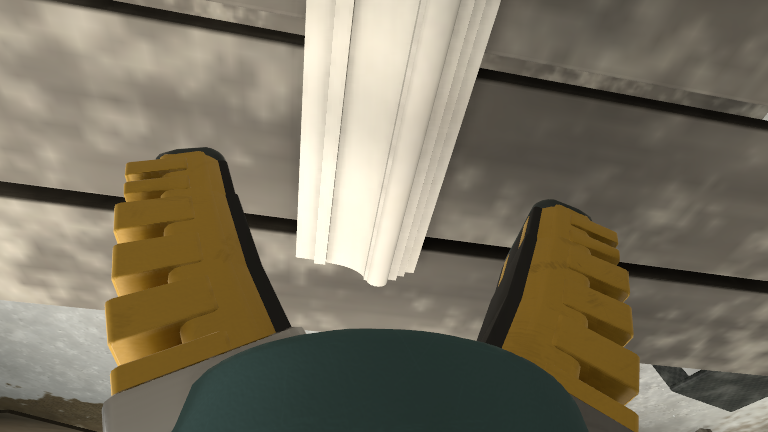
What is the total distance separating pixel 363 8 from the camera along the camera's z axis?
0.140m

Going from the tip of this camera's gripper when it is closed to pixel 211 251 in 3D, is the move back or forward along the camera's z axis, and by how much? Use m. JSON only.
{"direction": "back", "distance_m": 0.044}

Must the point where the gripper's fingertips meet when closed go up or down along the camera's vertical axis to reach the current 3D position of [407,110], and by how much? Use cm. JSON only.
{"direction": "up", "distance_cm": 4.6}

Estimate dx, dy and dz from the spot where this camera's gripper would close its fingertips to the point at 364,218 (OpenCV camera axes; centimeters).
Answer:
(-0.9, -0.1, 7.9)

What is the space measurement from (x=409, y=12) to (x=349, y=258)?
0.436ft

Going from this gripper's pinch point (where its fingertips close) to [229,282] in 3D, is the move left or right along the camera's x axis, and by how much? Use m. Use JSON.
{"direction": "left", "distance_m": 0.027}

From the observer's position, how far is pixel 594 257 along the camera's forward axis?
3.70 inches

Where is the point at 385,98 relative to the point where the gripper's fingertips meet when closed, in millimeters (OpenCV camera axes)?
(2, -53, 40)

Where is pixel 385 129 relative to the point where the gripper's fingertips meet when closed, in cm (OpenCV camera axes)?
(0.2, -4.1, 4.7)

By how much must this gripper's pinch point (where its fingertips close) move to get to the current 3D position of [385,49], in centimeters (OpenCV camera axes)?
(0.2, -6.9, 2.9)

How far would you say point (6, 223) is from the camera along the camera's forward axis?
214mm

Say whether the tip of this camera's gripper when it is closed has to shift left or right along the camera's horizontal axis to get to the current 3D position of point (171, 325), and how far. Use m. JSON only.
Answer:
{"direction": "left", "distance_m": 0.033}

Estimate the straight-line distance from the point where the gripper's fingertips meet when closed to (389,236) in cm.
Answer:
7.4

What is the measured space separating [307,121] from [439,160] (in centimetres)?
6.5

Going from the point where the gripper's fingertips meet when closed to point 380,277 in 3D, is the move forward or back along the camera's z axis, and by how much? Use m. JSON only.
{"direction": "forward", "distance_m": 0.092}

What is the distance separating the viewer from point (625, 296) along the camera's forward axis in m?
0.087

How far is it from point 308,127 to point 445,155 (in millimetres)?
66

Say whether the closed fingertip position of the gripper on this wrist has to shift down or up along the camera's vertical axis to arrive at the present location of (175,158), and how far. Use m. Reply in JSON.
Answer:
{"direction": "up", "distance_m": 0.017}

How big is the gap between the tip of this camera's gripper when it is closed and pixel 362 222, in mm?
82

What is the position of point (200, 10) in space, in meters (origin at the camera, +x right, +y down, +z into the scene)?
(-0.258, -0.289, 0.518)
